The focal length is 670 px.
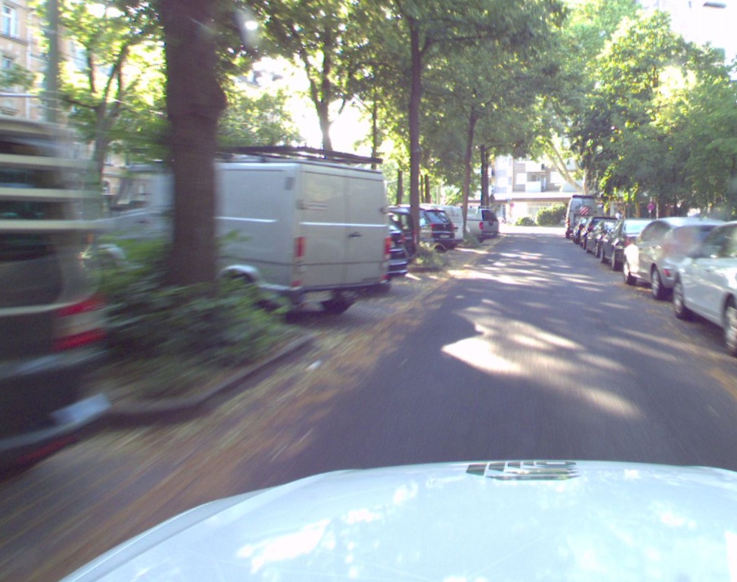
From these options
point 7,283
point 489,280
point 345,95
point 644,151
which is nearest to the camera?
point 7,283

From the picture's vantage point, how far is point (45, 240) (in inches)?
146

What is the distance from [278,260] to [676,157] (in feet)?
73.7

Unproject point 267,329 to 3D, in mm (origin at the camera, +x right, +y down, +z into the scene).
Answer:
(-948, 355, 7272)

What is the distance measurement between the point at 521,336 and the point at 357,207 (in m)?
2.94

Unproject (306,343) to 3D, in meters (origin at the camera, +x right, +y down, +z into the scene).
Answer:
(-0.60, 0.55, 7.72)

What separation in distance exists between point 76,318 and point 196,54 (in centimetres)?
314

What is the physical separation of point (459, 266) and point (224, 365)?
43.4 ft

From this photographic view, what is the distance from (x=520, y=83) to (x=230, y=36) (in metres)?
22.7

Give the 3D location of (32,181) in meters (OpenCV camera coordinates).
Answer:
(-1.60, -0.56, 3.71)

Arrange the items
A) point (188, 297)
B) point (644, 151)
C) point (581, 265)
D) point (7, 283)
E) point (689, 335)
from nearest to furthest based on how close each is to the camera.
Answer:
point (7, 283), point (188, 297), point (689, 335), point (581, 265), point (644, 151)

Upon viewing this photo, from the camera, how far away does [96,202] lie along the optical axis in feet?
12.2

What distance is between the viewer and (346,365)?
6944mm

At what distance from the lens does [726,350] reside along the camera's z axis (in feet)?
22.3

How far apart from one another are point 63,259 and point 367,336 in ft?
16.4

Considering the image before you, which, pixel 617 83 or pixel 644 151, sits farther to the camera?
pixel 617 83

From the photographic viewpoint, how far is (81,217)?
13.1ft

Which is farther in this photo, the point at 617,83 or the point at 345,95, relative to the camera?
the point at 617,83

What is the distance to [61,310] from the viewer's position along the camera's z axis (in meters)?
3.88

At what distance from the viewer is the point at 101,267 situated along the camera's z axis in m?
3.85

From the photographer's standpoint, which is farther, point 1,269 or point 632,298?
point 632,298

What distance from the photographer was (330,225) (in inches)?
353

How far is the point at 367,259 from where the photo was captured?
9.55 meters
